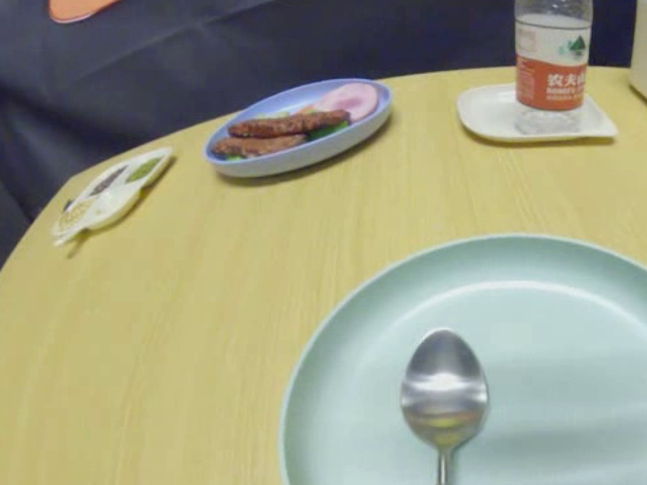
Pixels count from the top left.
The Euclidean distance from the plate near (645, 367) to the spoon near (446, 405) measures 101mm.
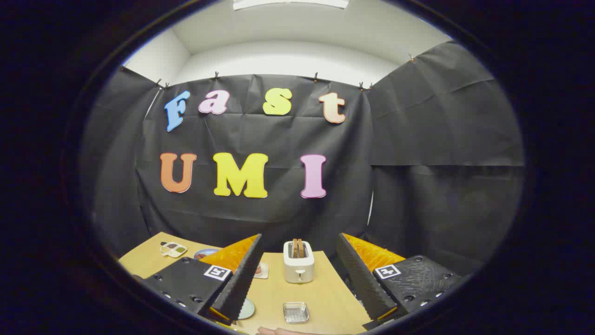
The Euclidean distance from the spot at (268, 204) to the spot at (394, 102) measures 1084mm.
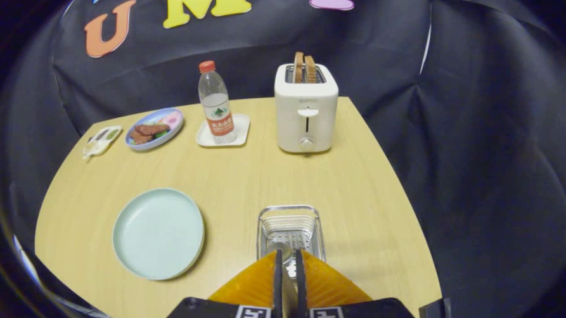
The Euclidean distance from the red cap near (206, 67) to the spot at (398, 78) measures 738mm.
